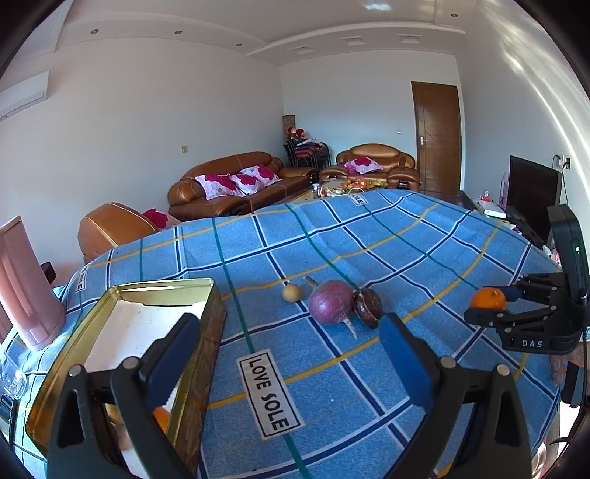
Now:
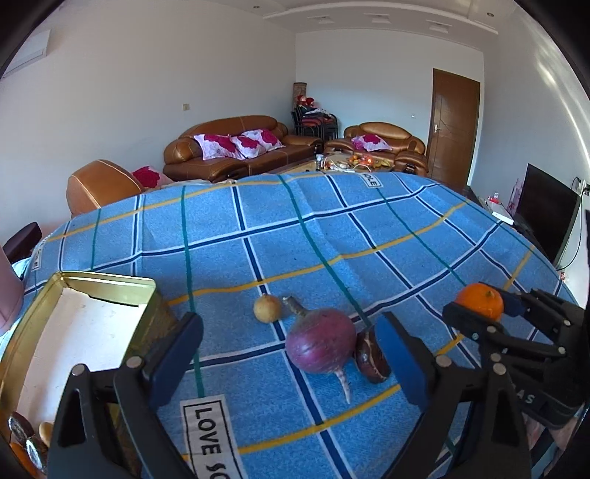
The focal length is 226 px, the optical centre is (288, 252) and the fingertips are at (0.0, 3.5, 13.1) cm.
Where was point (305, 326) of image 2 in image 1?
[319, 289]
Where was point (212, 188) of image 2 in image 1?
[237, 218]
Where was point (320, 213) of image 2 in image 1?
[321, 229]
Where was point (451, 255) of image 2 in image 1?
[427, 245]
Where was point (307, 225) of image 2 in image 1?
[312, 239]
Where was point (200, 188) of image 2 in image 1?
[226, 219]
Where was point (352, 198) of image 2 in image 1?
[344, 215]
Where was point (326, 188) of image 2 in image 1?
[323, 210]
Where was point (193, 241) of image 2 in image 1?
[228, 258]
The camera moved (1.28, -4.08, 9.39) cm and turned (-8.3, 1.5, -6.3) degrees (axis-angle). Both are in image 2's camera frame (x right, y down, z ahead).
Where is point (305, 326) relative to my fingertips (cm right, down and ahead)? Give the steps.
Same point in image 1: (319, 289)
Lens distortion: small
Corrected for the turn = (319, 289) rotated by (8.3, -1.5, 6.3) degrees = (310, 259)
Shift in y = 259 − 326 = -67 px
Pixels from centre = 259 − 252 = 7 px
Depth = (focal length × move down − pixels from centre × move ahead) / shift = (226 × (-4.08) − 7 × 9.39) / (-67) = (-922.08 − 65.73) / (-67) = -987.81 / (-67) = 14.7 cm
Right of the camera ≈ 1.2 cm
Down from the camera ≈ 5.0 cm
From the fingertips = (right, down, depth) − fingertips = (1.2, 5.0, 14.7) − (0.0, 3.5, 13.1) = (1.2, 1.5, 1.6) cm
Between the fingers? no
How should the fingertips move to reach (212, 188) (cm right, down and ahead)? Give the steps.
Same point in image 1: (237, 218)
Lens distortion: too large to triangulate
Estimated depth ≈ 29.6 cm
Right of the camera ≈ -10.7 cm
Down from the camera ≈ -9.0 cm
From the fingertips = (right, down, depth) − fingertips = (-10.7, -9.0, 29.6) − (0.0, 3.5, 13.1) = (-10.7, -12.5, 16.5) cm
Between the fingers? no
